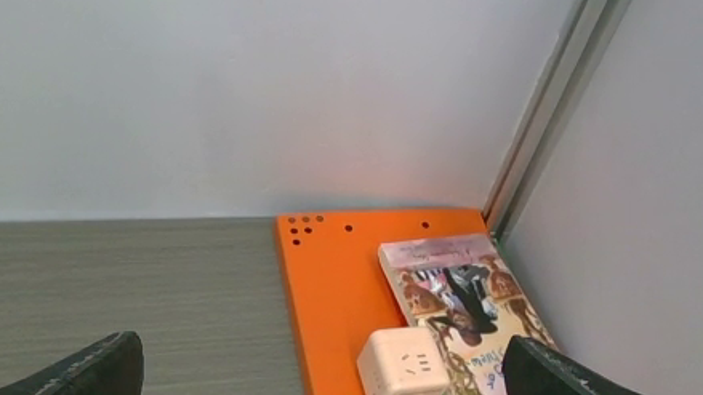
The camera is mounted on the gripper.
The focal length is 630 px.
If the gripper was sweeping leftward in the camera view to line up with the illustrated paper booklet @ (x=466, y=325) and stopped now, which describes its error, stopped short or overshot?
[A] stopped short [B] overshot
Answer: [B]
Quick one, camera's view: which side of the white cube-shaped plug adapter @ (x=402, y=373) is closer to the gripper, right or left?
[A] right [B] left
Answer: [B]
